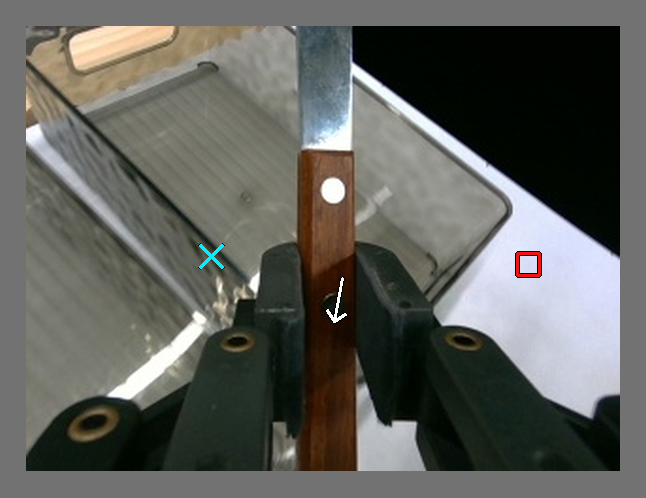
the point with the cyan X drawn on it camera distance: 0.174 meters
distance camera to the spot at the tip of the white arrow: 0.089 meters
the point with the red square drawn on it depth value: 0.326 meters
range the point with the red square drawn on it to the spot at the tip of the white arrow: 0.282 meters
